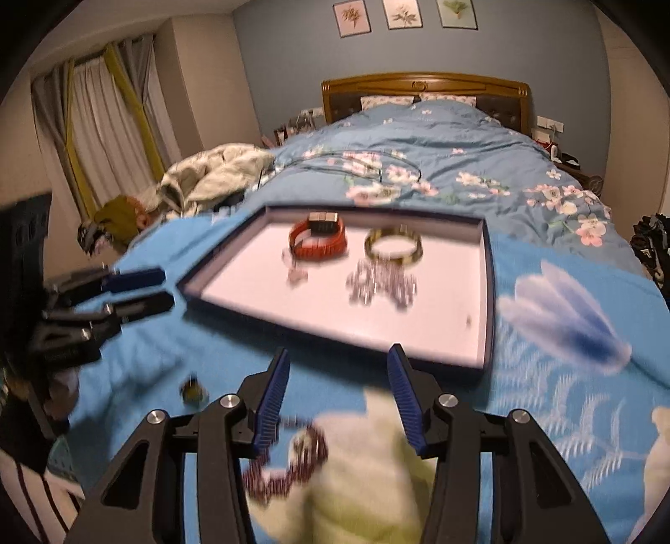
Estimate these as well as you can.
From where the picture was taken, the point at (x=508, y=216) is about 49.5 cm away.
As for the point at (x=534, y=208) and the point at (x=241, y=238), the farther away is the point at (x=534, y=208).
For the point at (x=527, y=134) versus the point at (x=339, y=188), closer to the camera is the point at (x=339, y=188).
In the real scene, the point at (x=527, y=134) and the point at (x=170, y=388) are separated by 241.6 cm, point to point.
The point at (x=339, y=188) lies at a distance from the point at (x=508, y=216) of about 41.4 cm.
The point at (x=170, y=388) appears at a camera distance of 18.5 cm.
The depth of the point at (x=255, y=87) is 213.2 cm.
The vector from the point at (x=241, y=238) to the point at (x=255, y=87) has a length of 297.4 cm.
